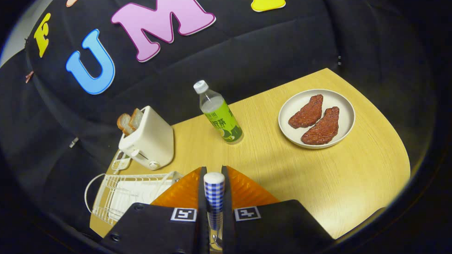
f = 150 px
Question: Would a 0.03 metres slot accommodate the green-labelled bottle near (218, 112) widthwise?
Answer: no

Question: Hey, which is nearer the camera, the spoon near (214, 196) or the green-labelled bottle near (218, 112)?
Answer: the spoon

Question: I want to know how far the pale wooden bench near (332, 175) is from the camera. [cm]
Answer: 20 centimetres

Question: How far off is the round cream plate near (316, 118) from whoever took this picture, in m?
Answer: 0.31 metres

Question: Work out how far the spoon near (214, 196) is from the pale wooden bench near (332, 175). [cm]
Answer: 27 centimetres

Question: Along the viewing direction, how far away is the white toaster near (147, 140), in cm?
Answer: 37 centimetres

